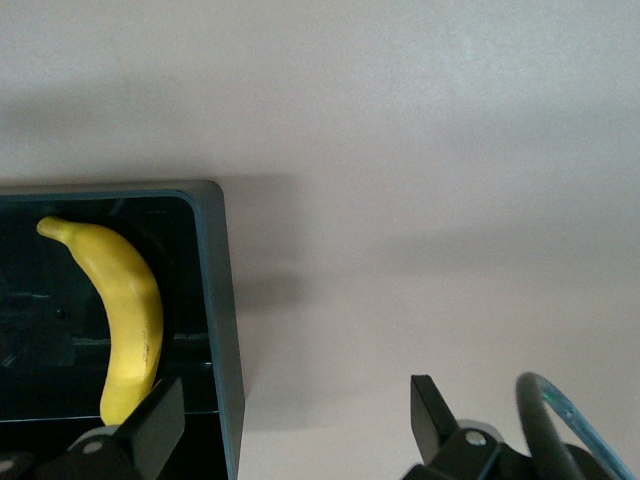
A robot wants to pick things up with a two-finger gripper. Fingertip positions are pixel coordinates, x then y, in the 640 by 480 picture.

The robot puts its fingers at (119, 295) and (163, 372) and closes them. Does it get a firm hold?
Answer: No

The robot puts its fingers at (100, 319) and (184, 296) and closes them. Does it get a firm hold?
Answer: Yes

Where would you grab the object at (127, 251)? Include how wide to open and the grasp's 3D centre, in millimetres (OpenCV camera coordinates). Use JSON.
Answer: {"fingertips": [[103, 332], [182, 298]], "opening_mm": 73, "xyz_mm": [-144, 59, 307]}

